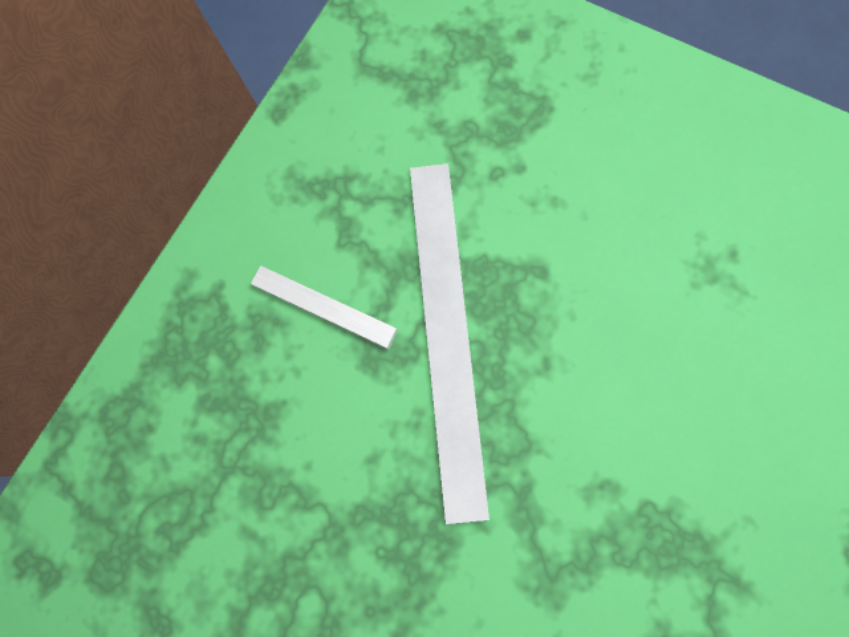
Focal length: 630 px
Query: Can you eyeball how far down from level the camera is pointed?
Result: 77 degrees.
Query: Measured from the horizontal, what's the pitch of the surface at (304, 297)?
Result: 1 degree.
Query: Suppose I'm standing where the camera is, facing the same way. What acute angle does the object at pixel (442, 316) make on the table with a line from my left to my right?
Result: 84 degrees.
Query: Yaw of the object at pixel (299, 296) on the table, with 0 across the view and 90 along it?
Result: 26 degrees.
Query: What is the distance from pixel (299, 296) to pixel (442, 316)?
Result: 3.5in.
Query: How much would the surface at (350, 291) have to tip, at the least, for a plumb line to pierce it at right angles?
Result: 0 degrees.
